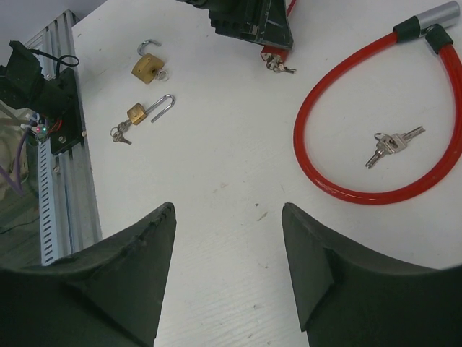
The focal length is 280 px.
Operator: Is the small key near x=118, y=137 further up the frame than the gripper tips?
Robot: yes
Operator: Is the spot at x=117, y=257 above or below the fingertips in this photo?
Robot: below
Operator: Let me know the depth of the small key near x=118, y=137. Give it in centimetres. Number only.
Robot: 46.3
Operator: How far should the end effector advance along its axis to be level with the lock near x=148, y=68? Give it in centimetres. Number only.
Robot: 35.7
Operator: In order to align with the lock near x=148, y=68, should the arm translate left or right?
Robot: left
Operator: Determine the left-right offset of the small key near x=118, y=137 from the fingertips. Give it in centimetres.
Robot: left: 18.8
